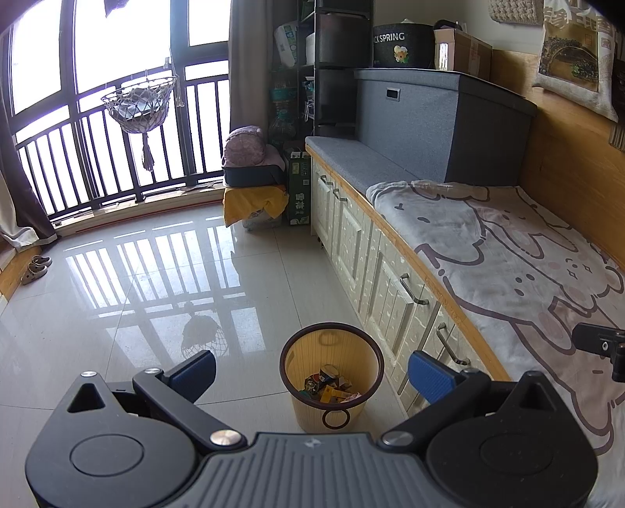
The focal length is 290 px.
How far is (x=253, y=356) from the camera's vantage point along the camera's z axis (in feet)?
3.259

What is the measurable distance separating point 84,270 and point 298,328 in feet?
4.557

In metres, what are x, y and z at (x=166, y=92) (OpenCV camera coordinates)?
(-0.739, -0.974, 1.100)

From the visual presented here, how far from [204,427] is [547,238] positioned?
85.3 centimetres

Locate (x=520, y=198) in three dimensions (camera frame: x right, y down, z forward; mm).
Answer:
(702, -294, 771)

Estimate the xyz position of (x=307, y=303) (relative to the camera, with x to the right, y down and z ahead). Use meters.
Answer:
(-0.021, 0.071, 1.198)

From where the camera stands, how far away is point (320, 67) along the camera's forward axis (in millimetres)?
1066

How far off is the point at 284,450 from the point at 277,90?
1896 mm

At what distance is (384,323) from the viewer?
831 millimetres

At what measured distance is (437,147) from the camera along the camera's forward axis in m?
0.725

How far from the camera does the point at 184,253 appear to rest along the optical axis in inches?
58.91

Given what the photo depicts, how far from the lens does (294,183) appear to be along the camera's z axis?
1.511 m

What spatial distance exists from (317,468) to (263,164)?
1.513m

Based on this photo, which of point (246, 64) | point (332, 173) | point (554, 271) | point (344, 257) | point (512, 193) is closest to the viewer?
point (554, 271)

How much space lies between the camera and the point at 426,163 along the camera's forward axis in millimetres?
797

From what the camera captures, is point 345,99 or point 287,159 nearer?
point 345,99

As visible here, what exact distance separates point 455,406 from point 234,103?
1.940 m

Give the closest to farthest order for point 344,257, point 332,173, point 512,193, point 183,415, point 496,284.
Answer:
1. point 183,415
2. point 496,284
3. point 512,193
4. point 332,173
5. point 344,257

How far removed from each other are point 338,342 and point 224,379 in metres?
0.420

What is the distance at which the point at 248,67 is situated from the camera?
1.375 m

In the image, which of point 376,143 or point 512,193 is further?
point 376,143

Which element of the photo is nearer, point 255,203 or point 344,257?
point 344,257

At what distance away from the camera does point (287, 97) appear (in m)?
1.507
